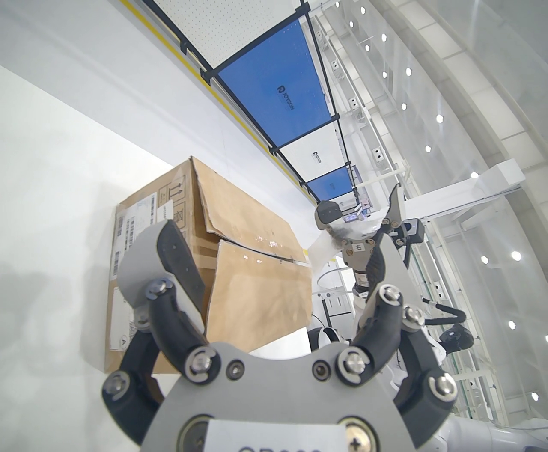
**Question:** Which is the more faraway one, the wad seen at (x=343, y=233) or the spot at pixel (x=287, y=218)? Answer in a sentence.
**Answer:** Of the two, the wad seen at (x=343, y=233) and the spot at pixel (x=287, y=218), the farther is the spot at pixel (x=287, y=218).

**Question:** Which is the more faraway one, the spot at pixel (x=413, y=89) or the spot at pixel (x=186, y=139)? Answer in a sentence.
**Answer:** Of the two, the spot at pixel (x=413, y=89) and the spot at pixel (x=186, y=139), the farther is the spot at pixel (x=413, y=89).

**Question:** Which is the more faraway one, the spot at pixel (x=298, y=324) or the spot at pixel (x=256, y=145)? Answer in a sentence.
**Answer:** Of the two, the spot at pixel (x=298, y=324) and the spot at pixel (x=256, y=145), the farther is the spot at pixel (x=256, y=145).

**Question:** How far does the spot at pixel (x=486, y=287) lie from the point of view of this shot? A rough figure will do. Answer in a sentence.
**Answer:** The spot at pixel (x=486, y=287) is at a depth of 5.5 meters.

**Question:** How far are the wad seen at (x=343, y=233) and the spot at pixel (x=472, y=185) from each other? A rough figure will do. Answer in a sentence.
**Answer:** The direct distance between the wad seen at (x=343, y=233) and the spot at pixel (x=472, y=185) works out to 6.6 meters.

